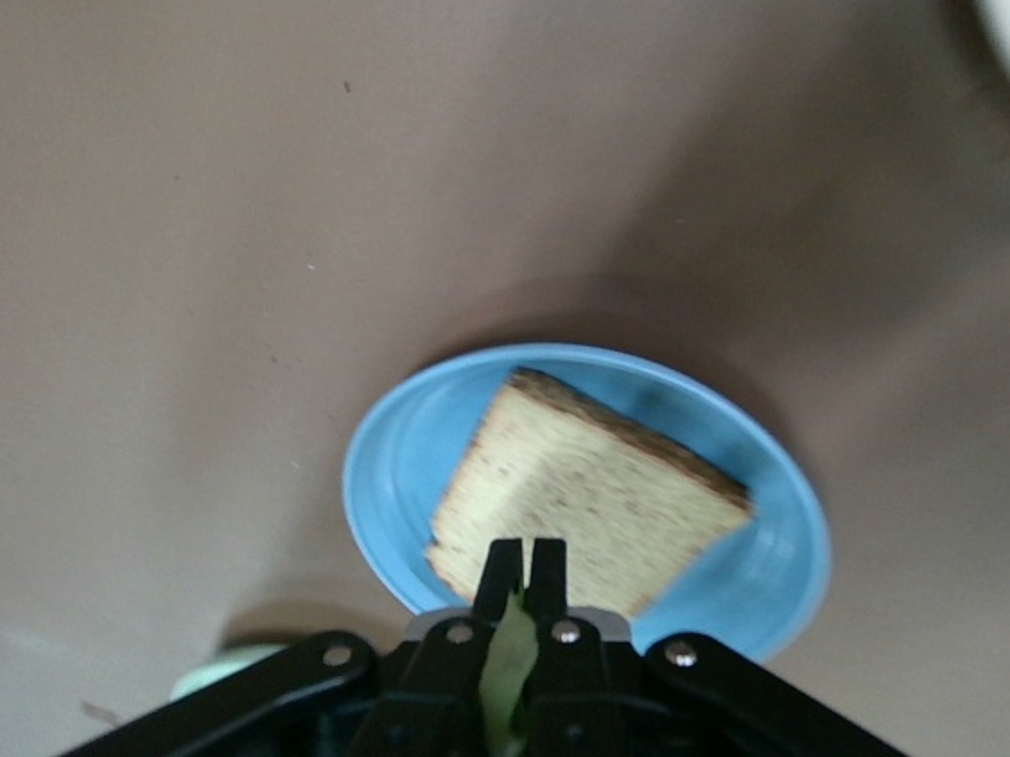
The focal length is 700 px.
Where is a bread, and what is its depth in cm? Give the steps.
Pixel: (557, 465)
Opposite edges: (461, 463), (676, 575)
Apparent size = √((676 − 461)² + (575 − 463)²) = 242 px
Physical size ≈ 9.7 cm
Depth = focal length × physical size / apparent size = 700 × 9.7 / 242 = 28.1 cm
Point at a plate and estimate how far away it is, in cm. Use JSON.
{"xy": [750, 591], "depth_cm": 29.2}
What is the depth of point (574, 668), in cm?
10.7
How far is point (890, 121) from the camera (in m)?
0.197
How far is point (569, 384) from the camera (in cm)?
26.3
